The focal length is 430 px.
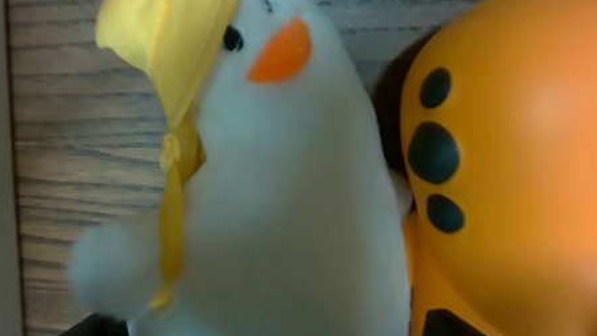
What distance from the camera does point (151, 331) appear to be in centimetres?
8.9

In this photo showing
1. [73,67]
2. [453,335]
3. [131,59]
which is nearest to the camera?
[453,335]

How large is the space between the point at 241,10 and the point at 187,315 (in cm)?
6.7

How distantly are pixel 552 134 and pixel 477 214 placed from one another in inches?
0.84

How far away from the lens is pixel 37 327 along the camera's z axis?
0.524ft

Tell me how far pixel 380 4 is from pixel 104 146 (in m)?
0.103

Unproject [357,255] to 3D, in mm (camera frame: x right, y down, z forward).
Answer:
(13, 19, 96)

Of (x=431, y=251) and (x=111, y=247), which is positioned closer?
(x=111, y=247)

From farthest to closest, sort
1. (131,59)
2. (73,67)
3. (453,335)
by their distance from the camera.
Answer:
(73,67) → (131,59) → (453,335)

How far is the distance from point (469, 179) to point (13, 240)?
0.150 metres

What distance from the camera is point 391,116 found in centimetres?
14.5

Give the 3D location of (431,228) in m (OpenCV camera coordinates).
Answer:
(0.032, 0.015, 0.108)

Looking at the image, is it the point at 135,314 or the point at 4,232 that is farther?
the point at 4,232

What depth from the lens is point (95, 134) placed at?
14.5 cm

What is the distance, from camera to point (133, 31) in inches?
3.83

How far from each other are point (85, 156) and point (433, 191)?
0.115 m

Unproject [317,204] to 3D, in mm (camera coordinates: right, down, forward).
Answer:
(4, 8, 94)

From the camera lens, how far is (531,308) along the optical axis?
0.317 feet

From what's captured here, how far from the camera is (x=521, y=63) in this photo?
3.47 inches

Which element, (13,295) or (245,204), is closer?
(245,204)

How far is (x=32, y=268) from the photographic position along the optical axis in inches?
6.08

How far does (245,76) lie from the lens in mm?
95
